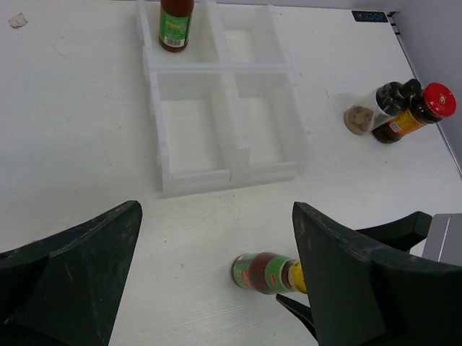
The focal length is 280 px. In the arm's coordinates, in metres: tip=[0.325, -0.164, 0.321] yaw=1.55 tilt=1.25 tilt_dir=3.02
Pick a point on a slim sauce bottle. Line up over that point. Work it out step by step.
Slim sauce bottle: at (175, 11)
Where the gripper would land: (163, 253)
Gap right in the picture ≈ -0.020 m, ignoring height (the point only appears right of the landing spot because of the viewpoint)
Gap up in the picture ≈ 0.355 m
Picture right, in the arm's axes = (cos(yaw), sin(yaw)) = (cos(1.55), sin(1.55)) = (0.021, 1.000)
Picture up, in the arm's axes = (-sin(yaw), cos(yaw)) = (-1.000, 0.021)
Move = gap right * picture right + gap up * picture up = -0.020 * (0.021, 1.000) + 0.355 * (-1.000, 0.021) = (-0.355, -0.013) m
Goal = tip + move = (0.325, -0.164) + (-0.355, -0.013) = (-0.030, -0.177) m
Length of the move = sqrt((-0.355)^2 + (-0.013)^2) = 0.355 m
Lined up before moving (within 0.02 m)? 0.355 >= 0.02, so no
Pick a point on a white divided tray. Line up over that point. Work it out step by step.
White divided tray: at (225, 108)
Where the gripper would land: (163, 253)
Gap right in the picture ≈ 0.072 m
Gap up in the picture ≈ 0.219 m
Picture right, in the arm's axes = (cos(yaw), sin(yaw)) = (cos(1.55), sin(1.55)) = (0.021, 1.000)
Picture up, in the arm's axes = (-sin(yaw), cos(yaw)) = (-1.000, 0.021)
Move = gap right * picture right + gap up * picture up = 0.072 * (0.021, 1.000) + 0.219 * (-1.000, 0.021) = (-0.217, 0.077) m
Goal = tip + move = (0.325, -0.164) + (-0.217, 0.077) = (0.108, -0.087) m
Length of the move = sqrt((-0.217)^2 + 0.077^2) = 0.230 m
Lined up before moving (within 0.02 m)? 0.230 >= 0.02, so no
